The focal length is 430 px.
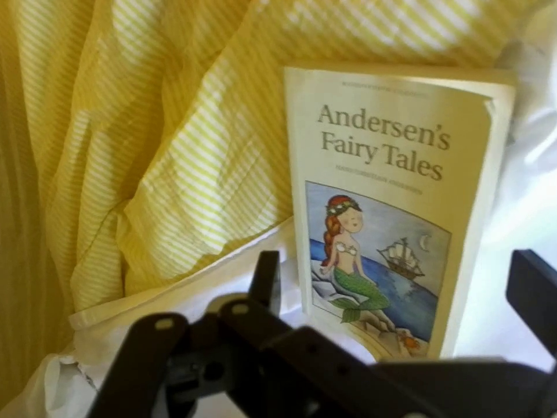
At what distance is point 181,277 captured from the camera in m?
0.422

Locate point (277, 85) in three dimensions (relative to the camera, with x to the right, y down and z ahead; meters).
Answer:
(-0.001, -0.082, 0.282)

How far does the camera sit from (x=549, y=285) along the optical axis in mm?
124

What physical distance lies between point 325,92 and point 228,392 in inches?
6.83

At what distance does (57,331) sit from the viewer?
792 mm

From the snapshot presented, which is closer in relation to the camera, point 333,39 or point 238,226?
point 333,39

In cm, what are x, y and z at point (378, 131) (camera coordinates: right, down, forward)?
(5.5, -4.3, 23.0)

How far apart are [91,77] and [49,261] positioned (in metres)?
0.430

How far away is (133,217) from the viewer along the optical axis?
1.381ft

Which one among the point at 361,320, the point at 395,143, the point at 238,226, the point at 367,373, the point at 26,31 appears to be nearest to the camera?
the point at 367,373

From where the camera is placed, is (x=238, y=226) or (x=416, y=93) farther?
(x=238, y=226)

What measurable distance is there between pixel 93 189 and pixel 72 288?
146mm

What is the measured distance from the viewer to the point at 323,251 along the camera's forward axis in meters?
0.302

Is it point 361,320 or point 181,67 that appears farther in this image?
point 181,67

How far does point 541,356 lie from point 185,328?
0.755 ft

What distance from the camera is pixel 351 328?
32.0 centimetres

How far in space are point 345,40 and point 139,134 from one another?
0.258 meters

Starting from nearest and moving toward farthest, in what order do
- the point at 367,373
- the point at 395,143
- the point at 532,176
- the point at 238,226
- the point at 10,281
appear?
the point at 367,373, the point at 532,176, the point at 395,143, the point at 238,226, the point at 10,281

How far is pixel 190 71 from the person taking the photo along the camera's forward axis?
1.187 ft

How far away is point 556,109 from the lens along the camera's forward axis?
16.8cm

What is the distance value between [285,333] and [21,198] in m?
0.786

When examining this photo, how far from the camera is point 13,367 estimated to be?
1001 millimetres

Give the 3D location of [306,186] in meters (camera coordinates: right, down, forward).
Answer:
(0.019, -0.015, 0.286)
